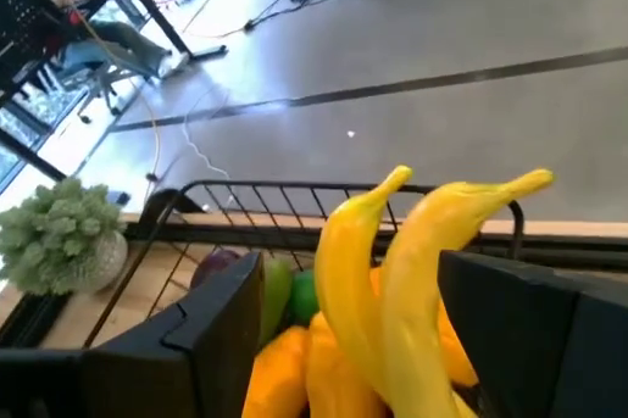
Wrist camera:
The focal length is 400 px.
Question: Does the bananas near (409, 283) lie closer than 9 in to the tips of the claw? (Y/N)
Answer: Y

